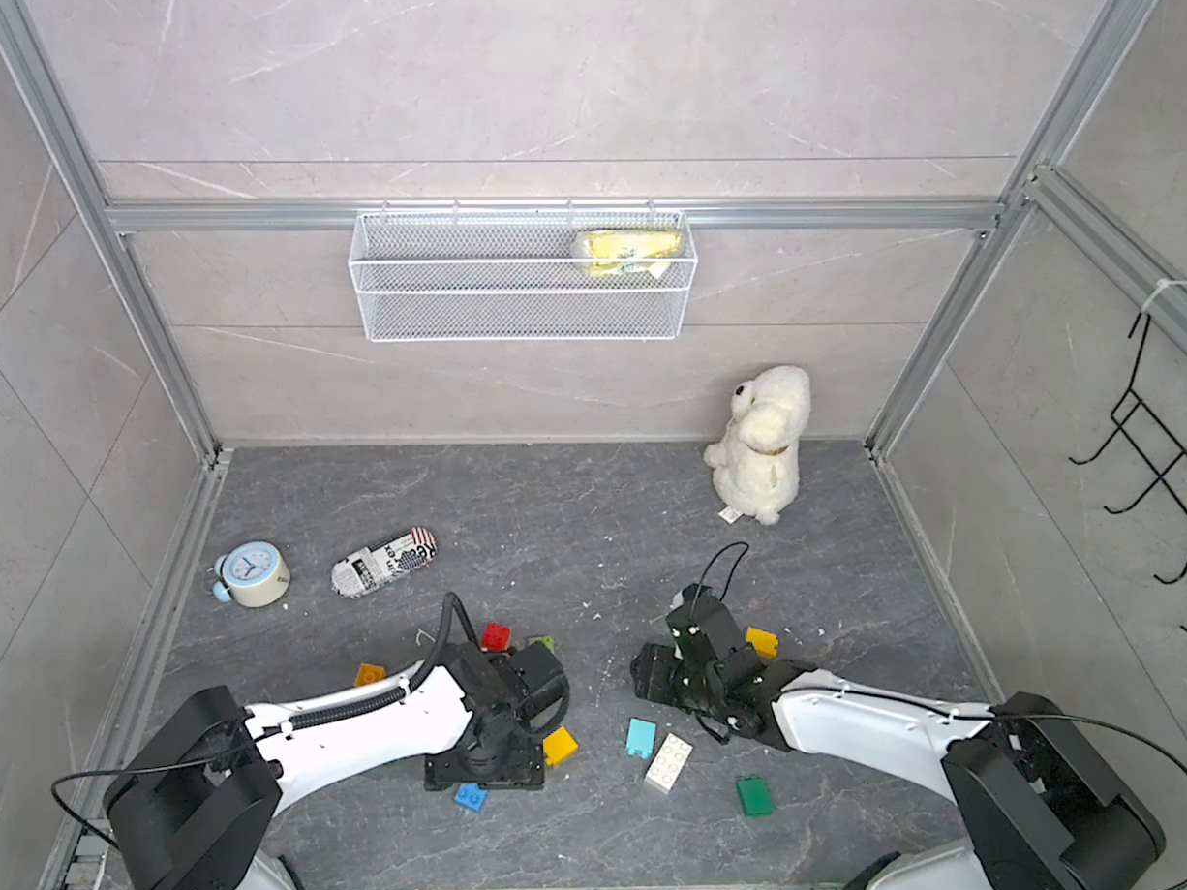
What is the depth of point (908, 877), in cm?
59.6
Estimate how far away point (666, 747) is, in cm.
87.5
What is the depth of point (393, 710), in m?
0.54
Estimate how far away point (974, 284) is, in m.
1.00
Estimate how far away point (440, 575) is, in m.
1.06
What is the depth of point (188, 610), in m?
1.03
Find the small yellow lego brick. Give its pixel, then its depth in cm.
(765, 643), 97.8 cm
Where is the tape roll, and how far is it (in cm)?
(255, 575), 101.0 cm
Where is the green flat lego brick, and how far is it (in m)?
(754, 793), 0.844 m
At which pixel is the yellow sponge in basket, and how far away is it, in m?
(616, 251), 0.864 m
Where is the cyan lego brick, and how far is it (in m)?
(642, 734), 0.892 m
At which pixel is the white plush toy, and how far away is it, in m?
(756, 463), 1.066 m
